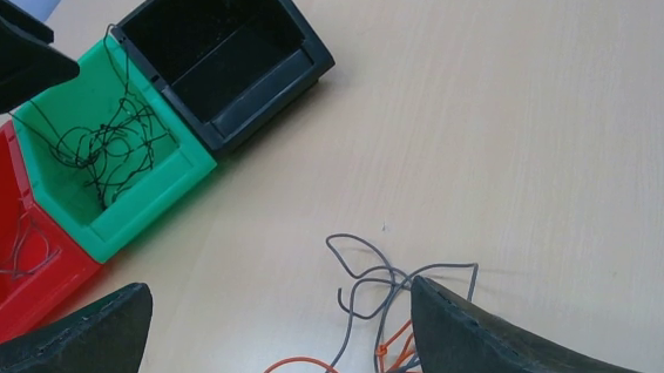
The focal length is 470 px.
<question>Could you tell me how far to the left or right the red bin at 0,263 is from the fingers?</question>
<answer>About 28.2 centimetres left.</answer>
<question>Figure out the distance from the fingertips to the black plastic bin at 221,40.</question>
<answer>Distance is 39.3 centimetres.</answer>
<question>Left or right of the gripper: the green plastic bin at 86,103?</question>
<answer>Left.</answer>
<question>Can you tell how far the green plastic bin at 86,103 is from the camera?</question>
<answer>That's 43.7 centimetres.</answer>
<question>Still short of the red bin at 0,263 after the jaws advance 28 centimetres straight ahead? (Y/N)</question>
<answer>N</answer>
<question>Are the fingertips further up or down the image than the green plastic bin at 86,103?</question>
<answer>The fingertips are further down in the image.</answer>
